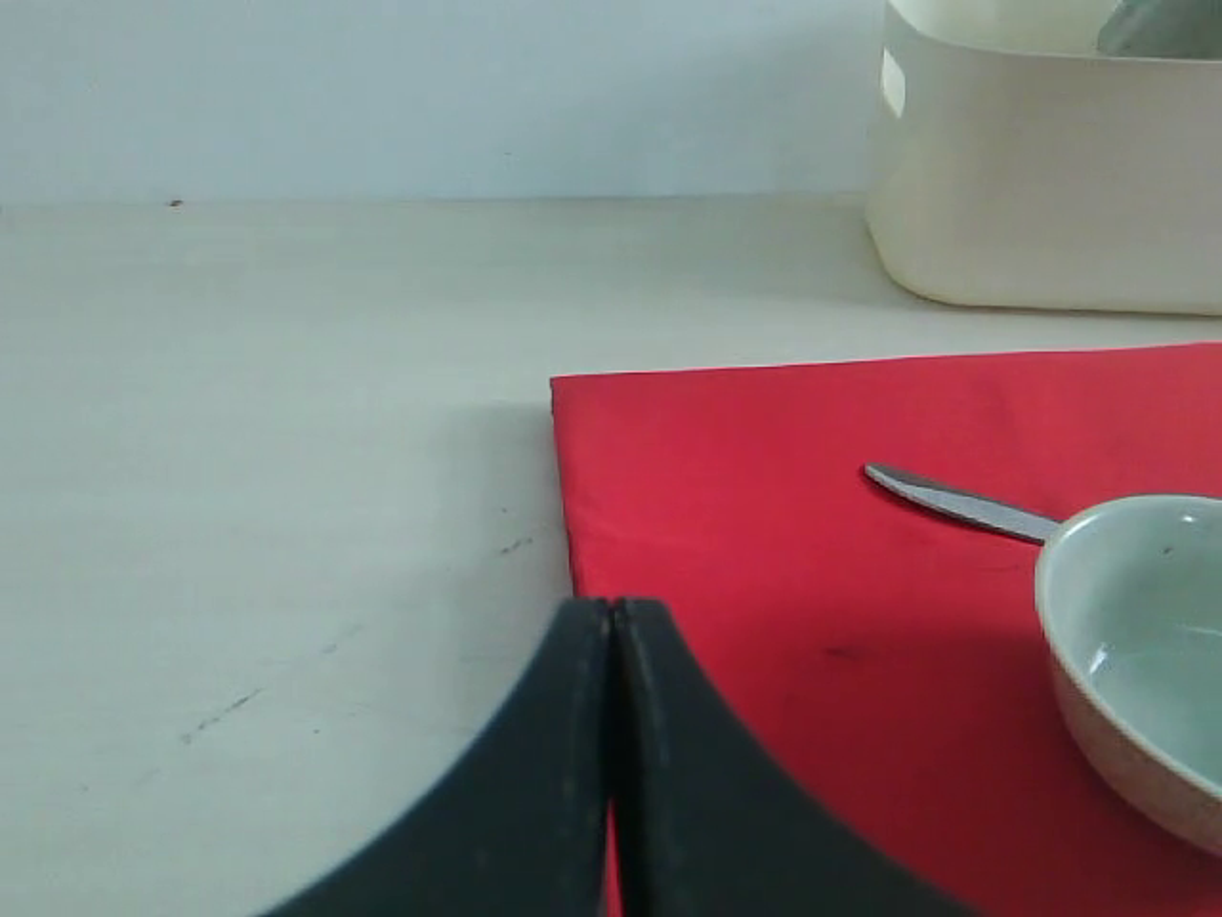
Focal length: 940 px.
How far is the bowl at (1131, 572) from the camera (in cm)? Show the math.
True size ≈ 8.9 cm
Edges: (1128, 497), (1128, 799)
Apparent size = 799 - 497 = 302 px
Distance = focal length × true size / apparent size = 940 × 8.9 / 302 = 27.7 cm
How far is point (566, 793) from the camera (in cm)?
7.4
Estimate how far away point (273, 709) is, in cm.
31.3
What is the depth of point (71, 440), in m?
0.43
